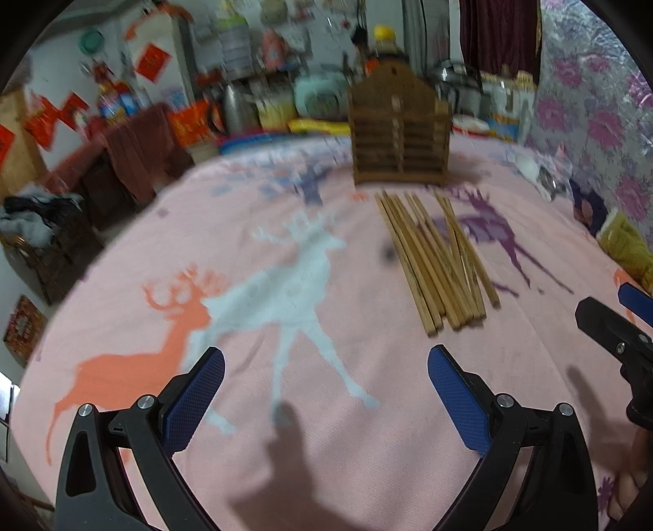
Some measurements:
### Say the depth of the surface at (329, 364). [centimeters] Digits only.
14.8

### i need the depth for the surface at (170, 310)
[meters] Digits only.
0.188

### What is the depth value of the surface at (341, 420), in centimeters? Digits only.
12.1

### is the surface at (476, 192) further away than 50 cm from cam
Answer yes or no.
no

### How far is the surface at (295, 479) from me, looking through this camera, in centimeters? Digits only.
9.7

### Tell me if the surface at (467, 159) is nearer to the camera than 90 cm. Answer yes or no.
yes

